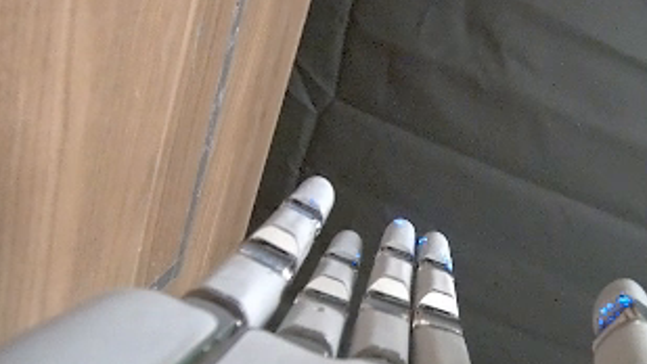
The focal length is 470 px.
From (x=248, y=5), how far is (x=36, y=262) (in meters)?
0.26

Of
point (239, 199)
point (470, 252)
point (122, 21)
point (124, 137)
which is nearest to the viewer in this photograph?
point (122, 21)

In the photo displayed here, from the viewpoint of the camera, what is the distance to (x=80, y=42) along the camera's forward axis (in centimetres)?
25.7

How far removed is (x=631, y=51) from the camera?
59.9 cm

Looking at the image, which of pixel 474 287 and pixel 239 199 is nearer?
pixel 239 199

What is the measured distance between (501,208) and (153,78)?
0.51m

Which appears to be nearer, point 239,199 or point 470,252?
point 239,199

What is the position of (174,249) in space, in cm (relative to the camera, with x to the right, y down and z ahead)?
(-12.6, 6.0, 47.2)

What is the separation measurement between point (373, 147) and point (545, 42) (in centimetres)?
27.6

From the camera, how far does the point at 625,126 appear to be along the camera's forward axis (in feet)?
2.03

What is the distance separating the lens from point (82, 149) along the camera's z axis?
285mm

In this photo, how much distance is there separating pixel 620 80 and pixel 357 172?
401mm

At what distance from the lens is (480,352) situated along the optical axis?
0.73 metres

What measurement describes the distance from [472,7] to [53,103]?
1.724 feet

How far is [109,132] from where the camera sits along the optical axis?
304 mm

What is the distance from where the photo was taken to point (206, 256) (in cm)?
58.1

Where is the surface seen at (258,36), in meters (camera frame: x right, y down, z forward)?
(-0.053, -0.126, 0.505)

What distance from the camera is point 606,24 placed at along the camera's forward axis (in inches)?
23.58

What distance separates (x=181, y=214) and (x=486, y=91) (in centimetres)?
42.3

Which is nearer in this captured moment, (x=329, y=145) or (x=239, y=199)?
(x=239, y=199)

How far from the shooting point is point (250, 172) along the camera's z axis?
2.141ft

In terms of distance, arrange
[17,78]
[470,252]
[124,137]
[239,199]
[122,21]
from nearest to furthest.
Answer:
[17,78]
[122,21]
[124,137]
[239,199]
[470,252]

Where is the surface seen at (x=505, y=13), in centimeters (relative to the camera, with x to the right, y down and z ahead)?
(24.7, -21.1, 62.3)
